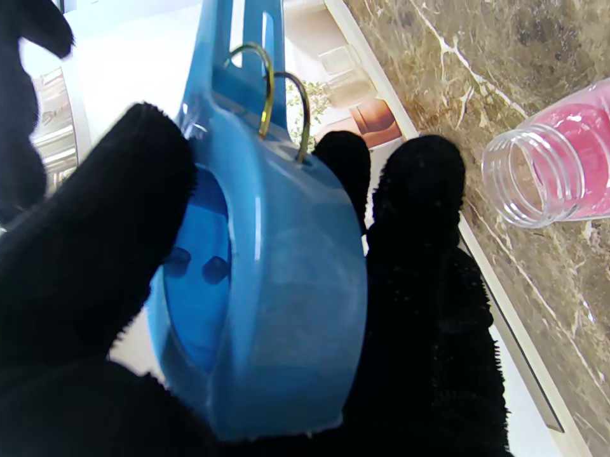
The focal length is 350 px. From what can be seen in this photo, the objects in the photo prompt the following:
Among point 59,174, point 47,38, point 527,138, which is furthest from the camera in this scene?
point 59,174

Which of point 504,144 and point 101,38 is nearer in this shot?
point 504,144

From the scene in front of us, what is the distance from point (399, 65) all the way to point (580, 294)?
0.379m

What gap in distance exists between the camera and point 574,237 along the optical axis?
333mm

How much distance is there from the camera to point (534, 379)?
487 mm

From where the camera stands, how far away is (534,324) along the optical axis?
0.442m

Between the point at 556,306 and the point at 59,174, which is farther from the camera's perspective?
the point at 59,174

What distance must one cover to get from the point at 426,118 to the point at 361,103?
192 mm

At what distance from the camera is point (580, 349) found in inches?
14.76

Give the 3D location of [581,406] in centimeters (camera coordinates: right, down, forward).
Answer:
(30.2, 19.7, 40.5)

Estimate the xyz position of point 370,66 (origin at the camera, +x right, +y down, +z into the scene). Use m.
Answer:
(0.117, -0.294, 0.650)

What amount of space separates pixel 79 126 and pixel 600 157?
885mm

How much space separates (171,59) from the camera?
2.644ft

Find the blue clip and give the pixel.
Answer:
[253, 267]

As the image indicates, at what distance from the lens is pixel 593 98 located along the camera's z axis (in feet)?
0.510

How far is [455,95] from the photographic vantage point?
0.430 m

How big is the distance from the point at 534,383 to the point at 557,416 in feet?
0.143

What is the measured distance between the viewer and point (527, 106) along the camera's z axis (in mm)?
333
